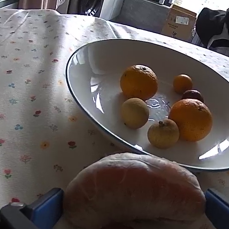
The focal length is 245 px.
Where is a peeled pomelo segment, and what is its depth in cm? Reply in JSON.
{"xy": [135, 193], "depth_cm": 14.2}
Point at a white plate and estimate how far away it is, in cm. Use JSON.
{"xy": [106, 59], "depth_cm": 27.2}
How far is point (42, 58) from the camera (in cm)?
27.7
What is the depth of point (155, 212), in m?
0.146
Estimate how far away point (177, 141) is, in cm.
23.1
